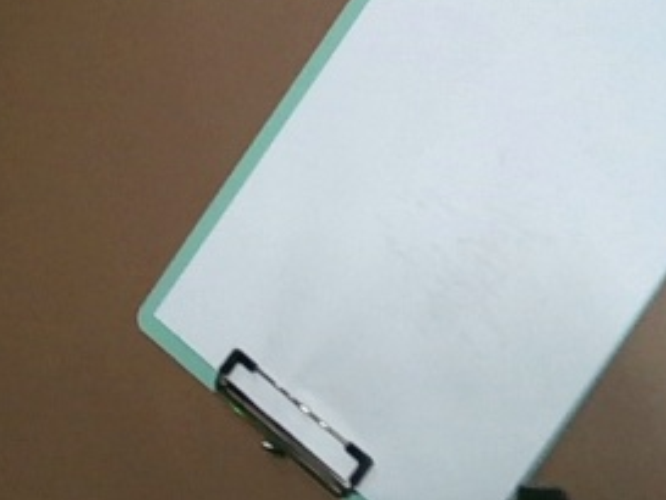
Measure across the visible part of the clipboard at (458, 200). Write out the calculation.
True size ≈ 21.9 cm
Endpoints: (292, 88), (635, 321)
Apparent size = √((635 - 292)² + (321 - 88)²) = 415 px
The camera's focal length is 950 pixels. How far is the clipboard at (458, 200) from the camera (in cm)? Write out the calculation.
Distance from the camera = focal length · true size / apparent size = 950 · 21.9 / 415 = 50.1 cm
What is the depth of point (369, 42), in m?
0.52
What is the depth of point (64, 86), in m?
0.60
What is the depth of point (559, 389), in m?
0.44
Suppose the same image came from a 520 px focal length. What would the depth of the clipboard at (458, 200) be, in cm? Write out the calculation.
Distance from the camera = focal length · true size / apparent size = 520 · 21.9 / 415 = 27.4 cm
